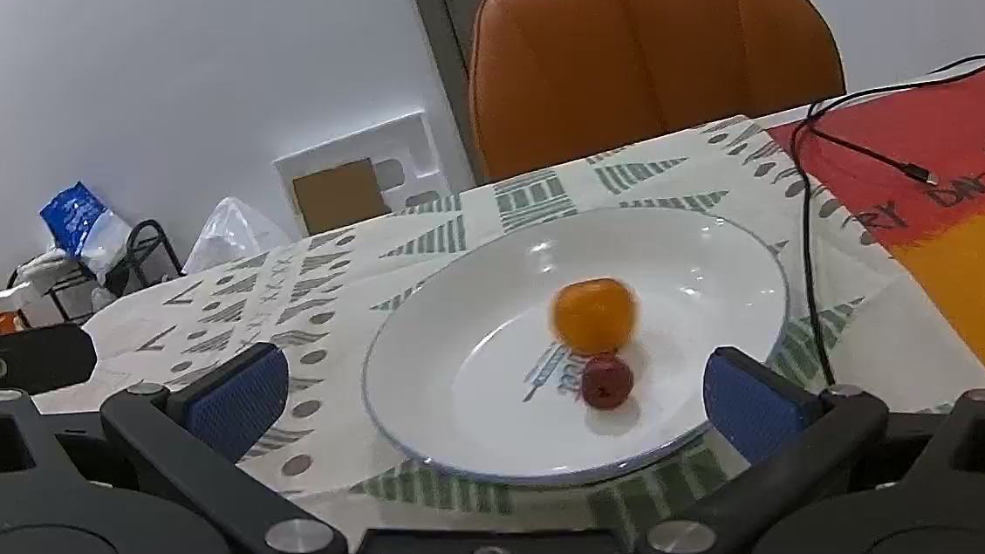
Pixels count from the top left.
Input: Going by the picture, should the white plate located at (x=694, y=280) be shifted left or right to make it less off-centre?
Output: Left
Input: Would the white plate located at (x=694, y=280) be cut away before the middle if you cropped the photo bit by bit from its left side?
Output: No
